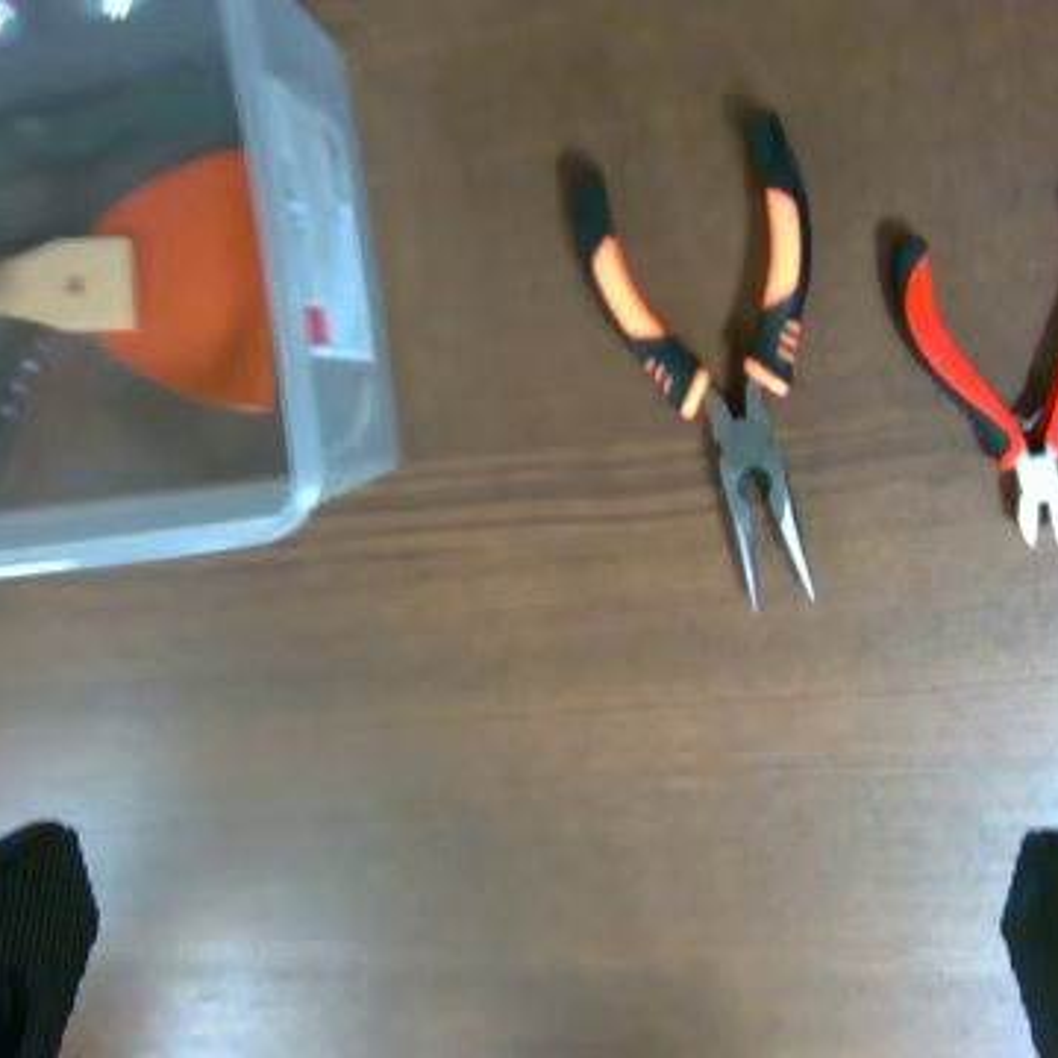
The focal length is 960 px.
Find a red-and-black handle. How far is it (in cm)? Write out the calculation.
Position in the image: (662, 354)
Edges: (570, 183), (696, 412)
Size in the image = √((696 - 570)² + (412 - 183)²) = 261 px
Physical size ≈ 9.2 cm
Depth = focal length × physical size / size in the image = 960 × 9.2 / 261 = 33.8 cm
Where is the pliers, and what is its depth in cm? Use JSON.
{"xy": [742, 430], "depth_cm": 32.7}
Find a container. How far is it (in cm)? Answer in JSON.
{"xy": [133, 474], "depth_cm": 39.6}
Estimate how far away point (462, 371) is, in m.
0.358
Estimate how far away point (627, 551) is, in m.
0.354
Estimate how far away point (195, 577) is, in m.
0.397
